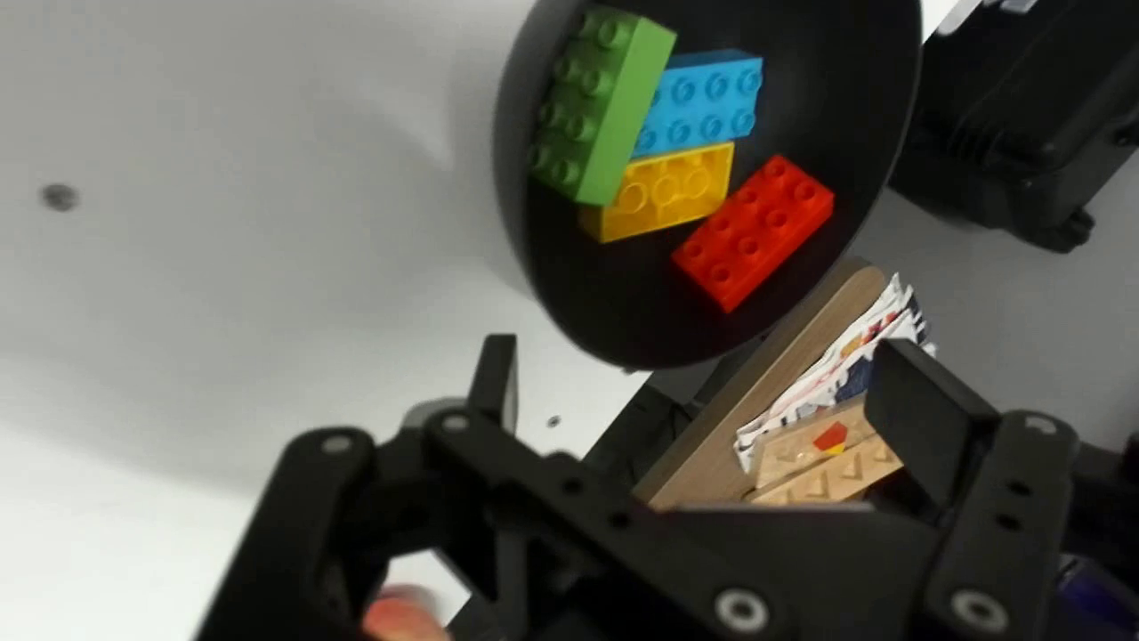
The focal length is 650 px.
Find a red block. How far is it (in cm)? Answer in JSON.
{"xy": [754, 234], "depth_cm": 27.5}
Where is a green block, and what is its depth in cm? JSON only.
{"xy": [614, 116], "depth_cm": 21.6}
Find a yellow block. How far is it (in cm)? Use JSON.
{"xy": [672, 190], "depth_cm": 26.4}
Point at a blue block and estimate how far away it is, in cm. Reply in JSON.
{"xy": [707, 102], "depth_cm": 24.9}
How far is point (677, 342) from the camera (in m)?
0.276
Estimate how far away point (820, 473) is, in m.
0.684
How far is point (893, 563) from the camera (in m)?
0.085
